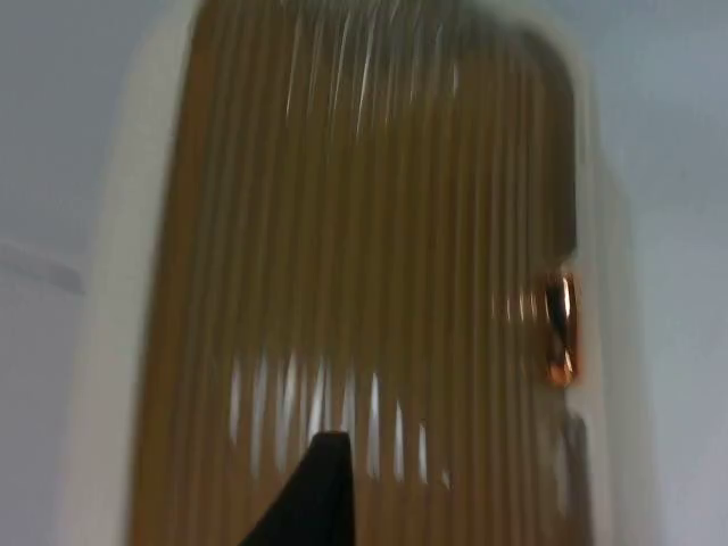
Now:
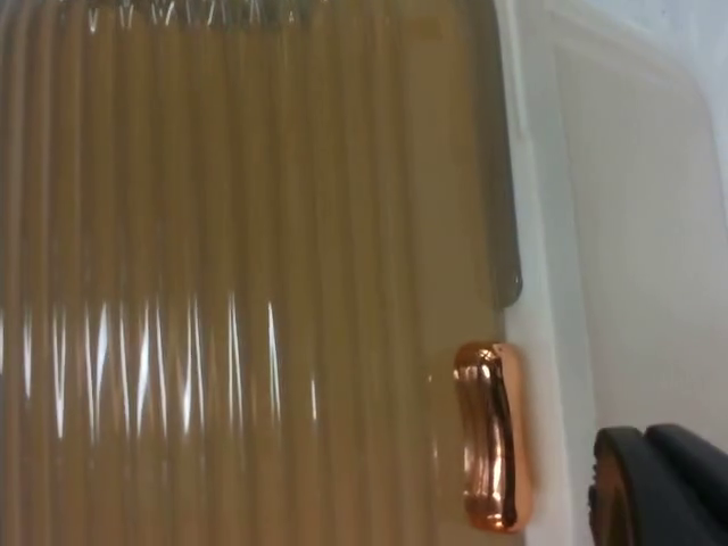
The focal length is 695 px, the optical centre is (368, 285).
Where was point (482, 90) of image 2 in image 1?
[561, 160]
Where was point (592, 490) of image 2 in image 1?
on the gripper
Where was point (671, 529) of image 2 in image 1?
on the gripper
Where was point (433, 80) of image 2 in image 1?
[535, 148]
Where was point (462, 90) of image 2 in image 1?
[550, 158]
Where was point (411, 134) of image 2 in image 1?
[523, 175]
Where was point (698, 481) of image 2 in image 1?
on the gripper
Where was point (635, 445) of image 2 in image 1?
on the gripper
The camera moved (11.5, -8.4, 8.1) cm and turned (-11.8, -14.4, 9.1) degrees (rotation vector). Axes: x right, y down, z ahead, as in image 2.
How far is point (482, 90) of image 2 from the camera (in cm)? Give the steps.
Same point in image 1: (561, 160)
Lens distortion: small
Corrected for the turn = (561, 160) rotated by (11.8, 14.4, -9.1) degrees = (750, -71)
Shift in x = 750 - 482 = 268 px
Pixels from centre = 750 - 368 = 382 px
Depth = (focal length × move right - pixels from centre × move ahead) / shift = (695 × 11.5 - 382 × 8.1) / 268 = (7992.5 - 3094.2) / 268 = 4898.3 / 268 = 18.3 cm
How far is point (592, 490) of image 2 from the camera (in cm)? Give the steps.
Same point in image 1: it moves with the camera, so can't triangulate
Depth ≈ 12.1 cm
